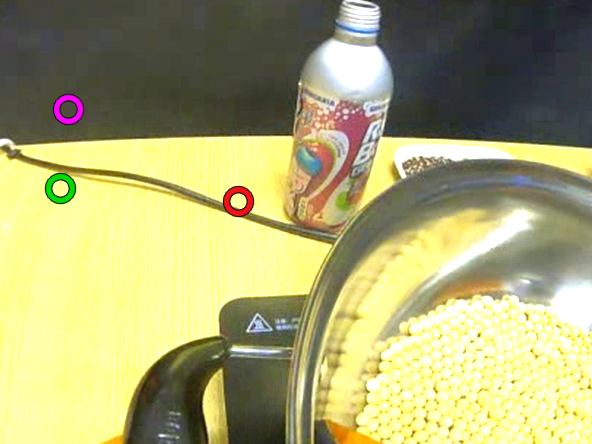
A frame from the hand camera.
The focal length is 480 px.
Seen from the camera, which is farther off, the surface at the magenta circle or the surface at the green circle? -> the surface at the magenta circle
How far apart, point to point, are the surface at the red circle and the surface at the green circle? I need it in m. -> 0.152 meters
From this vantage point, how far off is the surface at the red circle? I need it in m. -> 0.369 meters
